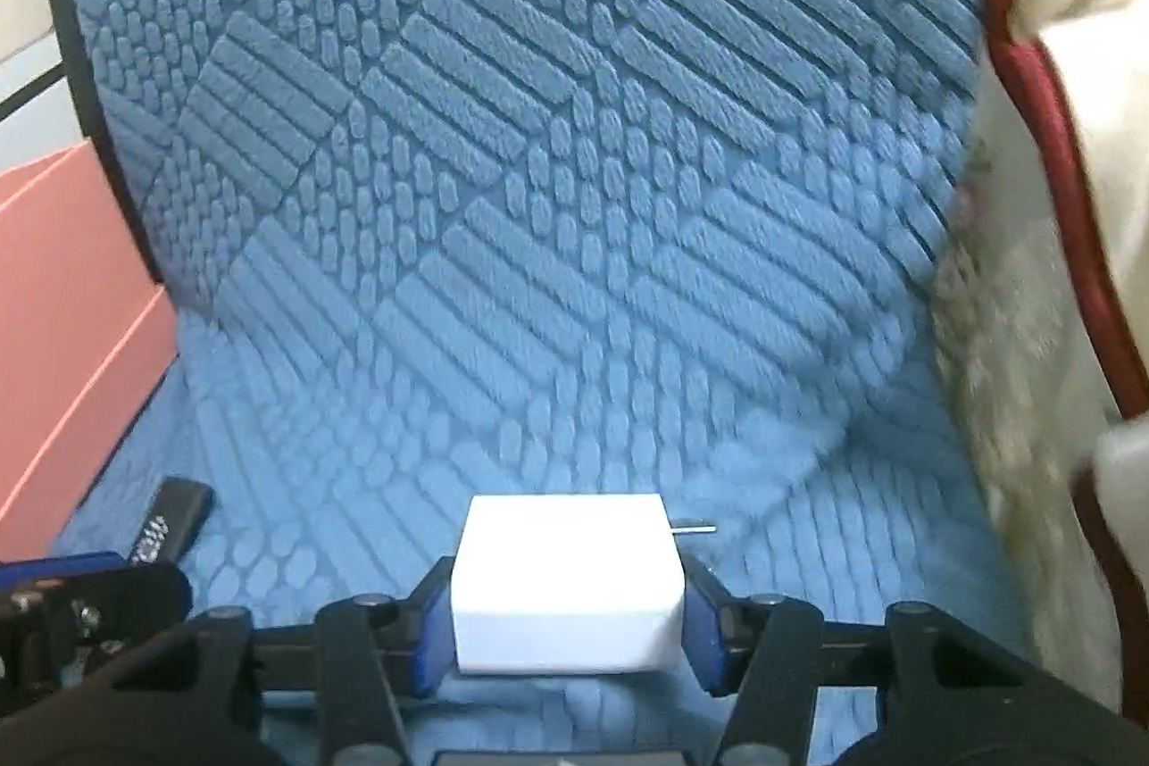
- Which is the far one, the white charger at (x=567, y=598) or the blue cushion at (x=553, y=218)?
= blue cushion
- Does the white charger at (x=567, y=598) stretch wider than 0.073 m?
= nope
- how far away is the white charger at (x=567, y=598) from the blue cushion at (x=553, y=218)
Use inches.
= 6.1
